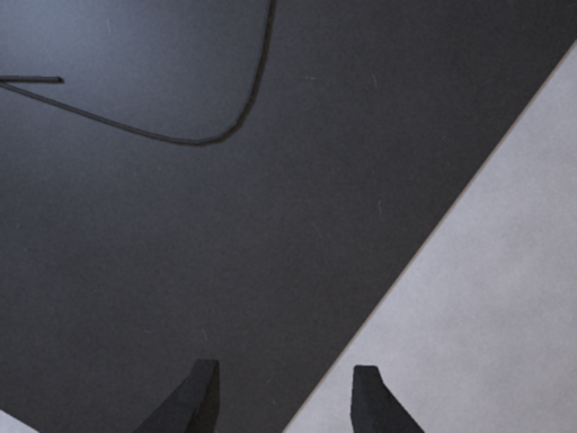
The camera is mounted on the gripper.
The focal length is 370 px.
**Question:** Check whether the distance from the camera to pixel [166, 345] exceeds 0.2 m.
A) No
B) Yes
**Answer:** B

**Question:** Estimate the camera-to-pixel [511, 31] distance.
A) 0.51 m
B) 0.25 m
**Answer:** B

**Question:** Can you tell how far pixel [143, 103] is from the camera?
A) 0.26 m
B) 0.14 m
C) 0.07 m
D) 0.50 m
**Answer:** A

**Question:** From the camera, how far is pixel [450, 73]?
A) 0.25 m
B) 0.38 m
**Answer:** A

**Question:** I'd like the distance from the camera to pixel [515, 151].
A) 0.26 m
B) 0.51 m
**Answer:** A

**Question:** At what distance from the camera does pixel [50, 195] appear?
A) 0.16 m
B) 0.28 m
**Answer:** B

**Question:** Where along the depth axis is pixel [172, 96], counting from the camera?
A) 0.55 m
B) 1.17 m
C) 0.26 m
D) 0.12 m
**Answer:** C

